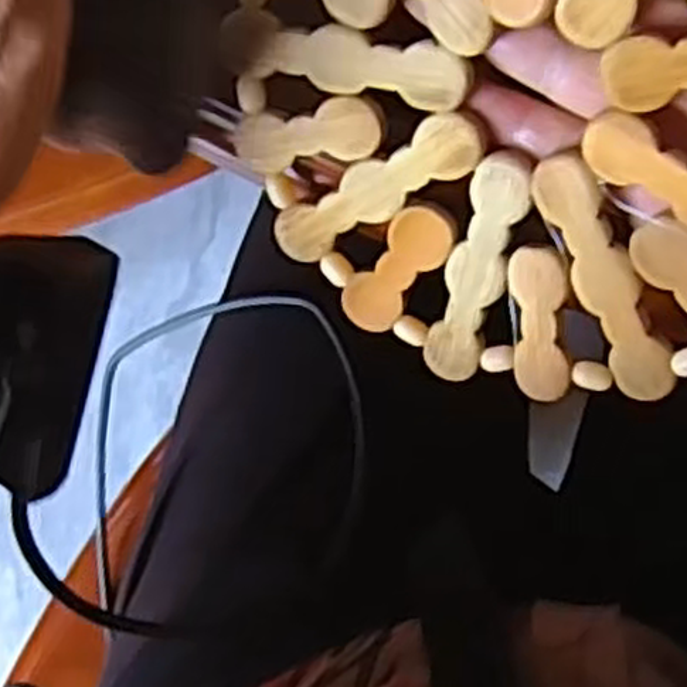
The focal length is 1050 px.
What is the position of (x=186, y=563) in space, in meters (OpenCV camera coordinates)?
(-0.068, 0.096, 0.479)

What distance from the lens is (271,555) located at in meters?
0.46

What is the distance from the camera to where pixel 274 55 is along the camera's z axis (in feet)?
0.89

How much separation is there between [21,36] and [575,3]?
11.6 cm

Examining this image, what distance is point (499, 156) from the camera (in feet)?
0.85

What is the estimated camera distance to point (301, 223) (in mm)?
289

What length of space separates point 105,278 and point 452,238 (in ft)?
0.33

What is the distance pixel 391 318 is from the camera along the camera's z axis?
0.948 ft

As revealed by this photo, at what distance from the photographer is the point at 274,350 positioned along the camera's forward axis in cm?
48.2

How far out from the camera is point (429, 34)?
0.822 feet

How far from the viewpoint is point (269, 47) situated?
0.27m

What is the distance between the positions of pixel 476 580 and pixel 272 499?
22.2cm

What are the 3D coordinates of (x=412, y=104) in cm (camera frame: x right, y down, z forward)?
(1.8, -6.0, 25.9)

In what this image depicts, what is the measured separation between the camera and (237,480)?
0.48 meters

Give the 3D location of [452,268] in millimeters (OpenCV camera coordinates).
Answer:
(29, -20, 277)
